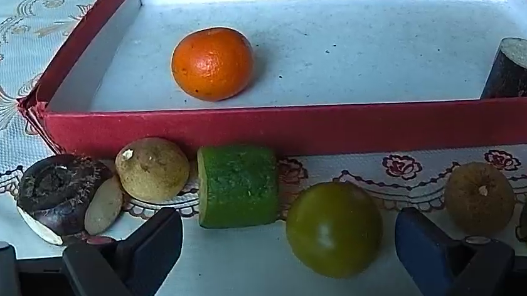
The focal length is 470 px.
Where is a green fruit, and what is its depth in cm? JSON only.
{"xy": [334, 222], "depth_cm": 15.5}
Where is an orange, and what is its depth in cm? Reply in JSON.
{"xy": [212, 61], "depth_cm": 23.5}
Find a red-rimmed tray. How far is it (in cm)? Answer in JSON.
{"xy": [383, 49], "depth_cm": 30.1}
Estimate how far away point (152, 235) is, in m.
0.115
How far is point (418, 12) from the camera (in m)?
0.348
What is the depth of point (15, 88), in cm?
26.8
